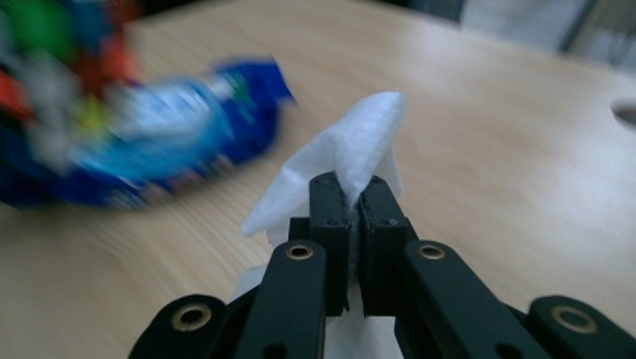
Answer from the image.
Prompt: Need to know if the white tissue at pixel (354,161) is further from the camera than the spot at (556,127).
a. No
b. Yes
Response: a. No

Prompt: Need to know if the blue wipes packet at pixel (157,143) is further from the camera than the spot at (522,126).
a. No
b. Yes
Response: a. No

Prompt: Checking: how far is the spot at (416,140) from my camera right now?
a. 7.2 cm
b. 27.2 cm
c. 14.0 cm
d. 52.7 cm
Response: b. 27.2 cm

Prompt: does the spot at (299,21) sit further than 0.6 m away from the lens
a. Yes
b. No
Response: b. No

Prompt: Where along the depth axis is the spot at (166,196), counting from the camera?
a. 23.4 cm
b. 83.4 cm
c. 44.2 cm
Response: a. 23.4 cm

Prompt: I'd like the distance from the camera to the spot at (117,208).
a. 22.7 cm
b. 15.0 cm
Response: a. 22.7 cm

